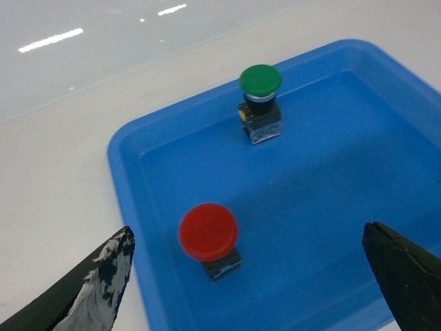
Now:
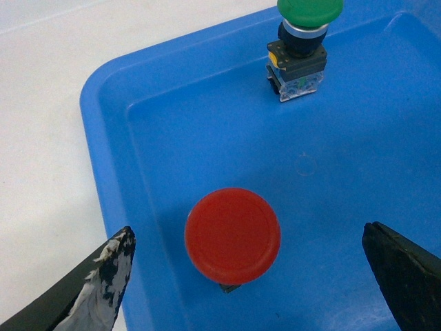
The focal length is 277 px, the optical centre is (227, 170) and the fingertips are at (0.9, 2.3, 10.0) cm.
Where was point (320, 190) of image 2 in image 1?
[283, 208]
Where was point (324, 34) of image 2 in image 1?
[274, 97]
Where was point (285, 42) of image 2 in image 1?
[249, 104]
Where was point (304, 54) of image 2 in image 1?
[263, 111]
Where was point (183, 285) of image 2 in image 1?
[184, 283]
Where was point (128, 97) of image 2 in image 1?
[141, 147]
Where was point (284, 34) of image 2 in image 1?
[247, 99]
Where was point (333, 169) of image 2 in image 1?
[293, 192]
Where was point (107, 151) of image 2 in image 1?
[127, 186]
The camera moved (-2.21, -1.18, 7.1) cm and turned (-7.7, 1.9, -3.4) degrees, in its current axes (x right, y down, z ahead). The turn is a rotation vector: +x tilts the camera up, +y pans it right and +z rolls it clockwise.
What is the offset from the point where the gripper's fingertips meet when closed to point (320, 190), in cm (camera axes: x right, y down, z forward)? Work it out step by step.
In image 1: (283, 208)
Lens distortion: small
Corrected for the turn = (283, 208) rotated by (7.7, -1.9, 3.4) degrees = (272, 173)
Shift in x = 272 - 320 = -48 px
Pixels from centre = 272 - 227 = 45 px
Depth = (focal length * move right - pixels from centre * move ahead) / shift = (277 * (-2.21) - 45 * 7.1) / (-48) = (-612.17 - 319.5) / (-48) = -931.67 / (-48) = 19.4 cm
Right of the camera = (x - centre x) * depth / focal length = (320 - 227) * 19.4 / 277 = 6.5 cm
Down from the camera = (y - centre y) * depth / focal length = (190 - 170) * 19.4 / 277 = 1.4 cm
From the fingertips = (right, down, depth) - fingertips = (6.5, 1.4, 19.4) - (0.9, 2.3, 10.0) = (5.6, -0.9, 9.4) cm
Would closing now pinch that exact spot? no
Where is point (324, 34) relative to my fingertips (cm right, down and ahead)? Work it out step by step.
In image 1: (274, 97)
Lens distortion: small
Corrected for the turn = (274, 97) rotated by (7.7, -1.9, 3.4) degrees = (272, 59)
Shift in x = 272 - 324 = -52 px
Pixels from centre = 272 - 227 = 45 px
Depth = (focal length * move right - pixels from centre * move ahead) / shift = (277 * (-2.21) - 45 * 7.1) / (-52) = (-612.17 - 319.5) / (-52) = -931.67 / (-52) = 17.9 cm
Right of the camera = (x - centre x) * depth / focal length = (324 - 227) * 17.9 / 277 = 6.3 cm
Down from the camera = (y - centre y) * depth / focal length = (34 - 170) * 17.9 / 277 = -8.8 cm
From the fingertips = (right, down, depth) - fingertips = (6.3, -8.8, 17.9) - (0.9, 2.3, 10.0) = (5.4, -11.1, 7.9) cm
Would closing now pinch that exact spot? no
